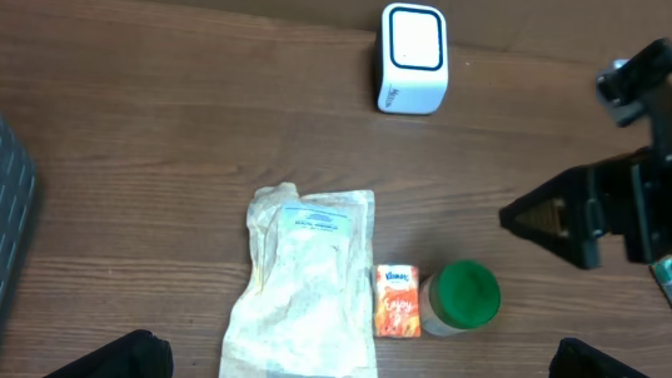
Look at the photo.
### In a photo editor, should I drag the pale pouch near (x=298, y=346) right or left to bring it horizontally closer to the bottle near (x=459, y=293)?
right

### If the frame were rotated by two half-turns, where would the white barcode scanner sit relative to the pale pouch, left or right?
right

